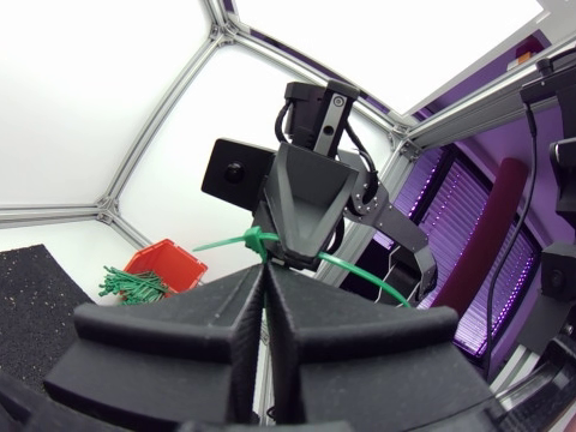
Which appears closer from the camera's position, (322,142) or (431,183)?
(322,142)

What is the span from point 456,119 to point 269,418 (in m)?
0.733

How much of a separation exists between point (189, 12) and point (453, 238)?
2.939 metres

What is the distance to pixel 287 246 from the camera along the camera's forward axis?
0.096 m

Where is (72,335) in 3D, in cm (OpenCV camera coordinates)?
(-34.5, 20.7, 31.2)

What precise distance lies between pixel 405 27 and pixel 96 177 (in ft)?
2.951

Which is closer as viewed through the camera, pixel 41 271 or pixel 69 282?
pixel 41 271

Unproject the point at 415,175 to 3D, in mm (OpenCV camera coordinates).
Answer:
(1292, -381, 2511)

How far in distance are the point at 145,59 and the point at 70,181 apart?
39.8cm

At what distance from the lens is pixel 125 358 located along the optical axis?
0.039 meters

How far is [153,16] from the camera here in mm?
467

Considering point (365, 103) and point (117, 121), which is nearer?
point (117, 121)

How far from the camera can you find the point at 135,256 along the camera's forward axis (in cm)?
50.7

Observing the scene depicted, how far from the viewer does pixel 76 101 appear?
438 millimetres

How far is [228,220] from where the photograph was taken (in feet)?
2.651

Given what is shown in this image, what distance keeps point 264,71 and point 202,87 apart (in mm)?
209

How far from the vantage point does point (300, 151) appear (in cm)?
15.2

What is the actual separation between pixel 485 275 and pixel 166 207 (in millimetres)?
2399

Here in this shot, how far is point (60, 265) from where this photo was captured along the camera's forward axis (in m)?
0.432

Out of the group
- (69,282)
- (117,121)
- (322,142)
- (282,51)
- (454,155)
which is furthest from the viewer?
(454,155)

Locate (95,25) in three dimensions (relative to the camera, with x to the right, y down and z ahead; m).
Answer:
(-0.380, -0.378, 0.341)

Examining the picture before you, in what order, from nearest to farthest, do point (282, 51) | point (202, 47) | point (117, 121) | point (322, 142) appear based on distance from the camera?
point (322, 142)
point (117, 121)
point (202, 47)
point (282, 51)

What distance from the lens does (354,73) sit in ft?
2.176
